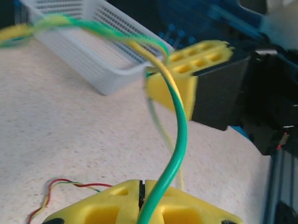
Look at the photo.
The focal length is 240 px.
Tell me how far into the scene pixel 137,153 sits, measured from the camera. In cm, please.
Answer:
48.8cm
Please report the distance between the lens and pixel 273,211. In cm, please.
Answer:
51.7cm
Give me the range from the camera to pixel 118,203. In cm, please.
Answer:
7.2cm
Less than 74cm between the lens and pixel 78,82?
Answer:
Yes
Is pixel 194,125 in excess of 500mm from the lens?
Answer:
Yes
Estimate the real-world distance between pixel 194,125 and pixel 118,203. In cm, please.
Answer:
56.8cm
